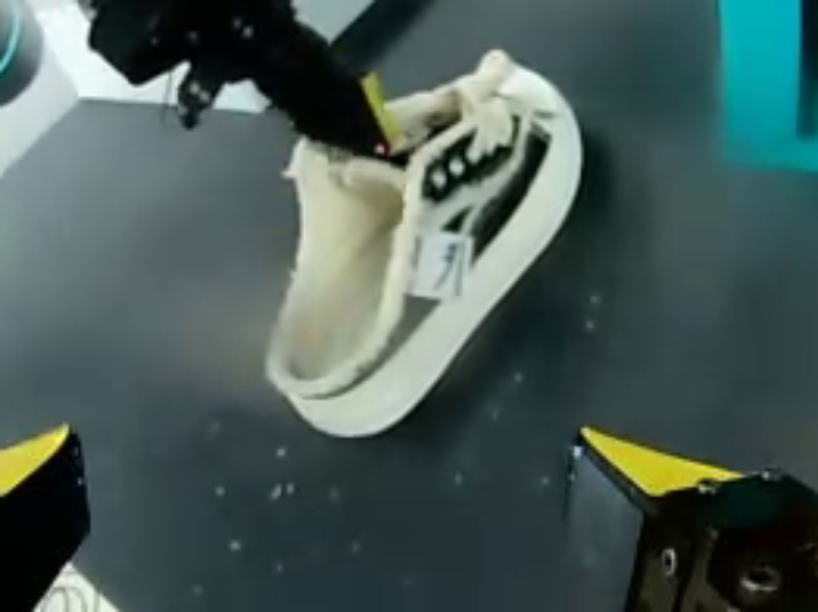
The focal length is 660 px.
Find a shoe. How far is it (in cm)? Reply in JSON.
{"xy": [413, 245], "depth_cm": 31.4}
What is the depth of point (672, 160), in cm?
37.6
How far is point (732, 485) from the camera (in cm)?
7.0
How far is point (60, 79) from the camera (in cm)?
166.2
